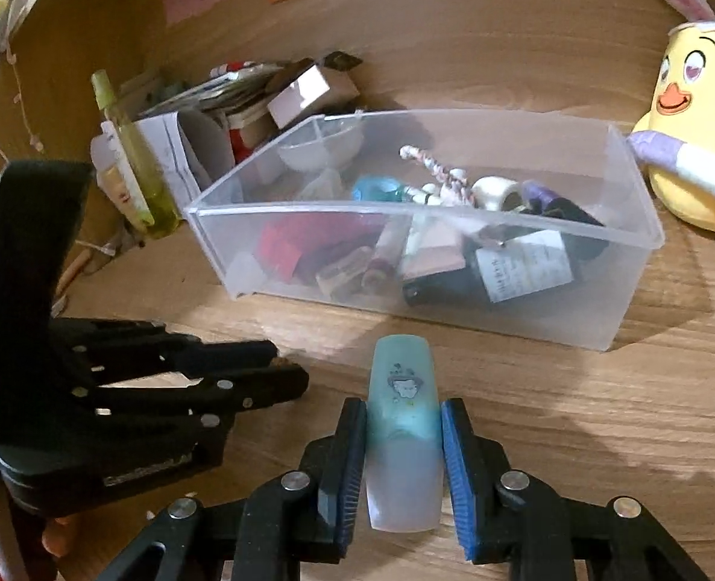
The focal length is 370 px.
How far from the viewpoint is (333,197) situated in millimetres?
345

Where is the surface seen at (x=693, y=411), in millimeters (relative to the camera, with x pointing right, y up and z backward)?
(159, -55, -116)

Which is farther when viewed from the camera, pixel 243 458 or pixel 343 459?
pixel 243 458

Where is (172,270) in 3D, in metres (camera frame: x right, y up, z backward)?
(-0.182, 0.022, -0.333)

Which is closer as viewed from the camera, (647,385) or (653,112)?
(647,385)

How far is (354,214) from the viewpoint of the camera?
0.557 ft

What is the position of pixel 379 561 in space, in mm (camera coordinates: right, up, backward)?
(6, -104, -116)

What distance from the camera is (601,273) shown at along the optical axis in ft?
0.43

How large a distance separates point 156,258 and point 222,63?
27.7 cm

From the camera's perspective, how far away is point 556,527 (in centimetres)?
5.3

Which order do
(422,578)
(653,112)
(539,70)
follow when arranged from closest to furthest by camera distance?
(422,578) → (653,112) → (539,70)

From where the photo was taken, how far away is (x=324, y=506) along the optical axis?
0.231 feet

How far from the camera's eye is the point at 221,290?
0.28 metres

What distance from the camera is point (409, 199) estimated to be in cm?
26.4

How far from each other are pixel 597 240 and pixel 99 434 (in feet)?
0.61

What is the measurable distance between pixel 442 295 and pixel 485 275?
0.095 feet

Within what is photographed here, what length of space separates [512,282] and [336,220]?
88 millimetres

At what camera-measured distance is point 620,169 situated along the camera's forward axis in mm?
174

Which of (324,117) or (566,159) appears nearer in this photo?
(566,159)

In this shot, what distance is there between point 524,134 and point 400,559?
0.28 meters

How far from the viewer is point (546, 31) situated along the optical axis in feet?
0.85

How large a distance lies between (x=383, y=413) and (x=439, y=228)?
0.08 m

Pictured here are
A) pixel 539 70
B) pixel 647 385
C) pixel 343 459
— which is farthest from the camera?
pixel 539 70
